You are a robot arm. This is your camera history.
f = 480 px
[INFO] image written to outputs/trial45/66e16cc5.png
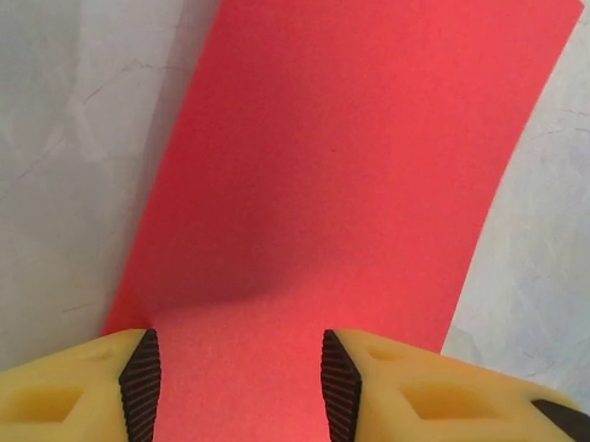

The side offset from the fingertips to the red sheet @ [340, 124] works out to 2 cm to the right.
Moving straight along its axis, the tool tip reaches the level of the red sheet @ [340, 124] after 3 cm.
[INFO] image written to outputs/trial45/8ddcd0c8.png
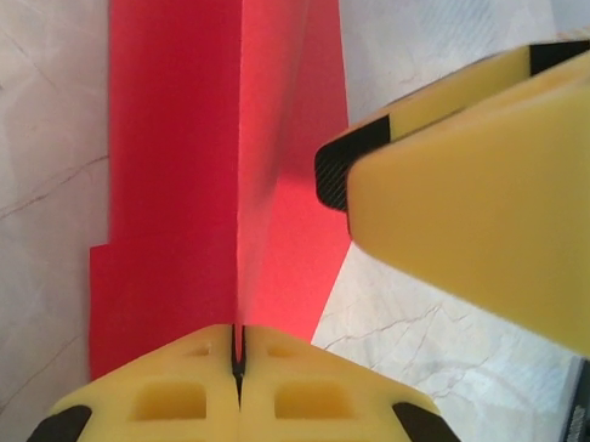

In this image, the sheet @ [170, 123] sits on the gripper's left.
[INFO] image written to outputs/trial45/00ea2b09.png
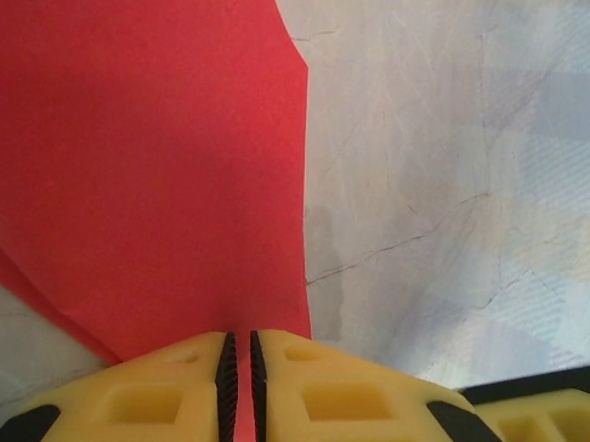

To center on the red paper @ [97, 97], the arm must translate left.
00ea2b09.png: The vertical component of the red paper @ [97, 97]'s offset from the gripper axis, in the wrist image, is 5 cm up.
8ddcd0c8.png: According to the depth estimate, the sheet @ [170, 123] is 11 cm from the camera.
